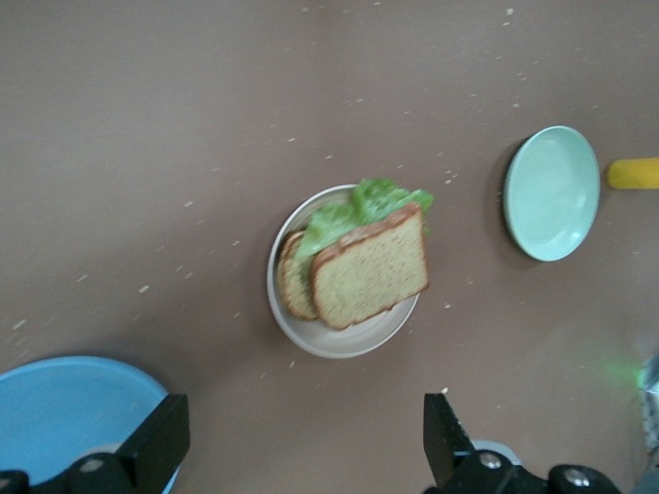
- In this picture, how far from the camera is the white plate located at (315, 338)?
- 46.4 cm
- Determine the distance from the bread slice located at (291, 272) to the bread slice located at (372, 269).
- 8.7 cm
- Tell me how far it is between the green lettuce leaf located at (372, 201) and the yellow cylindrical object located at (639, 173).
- 48.2 cm
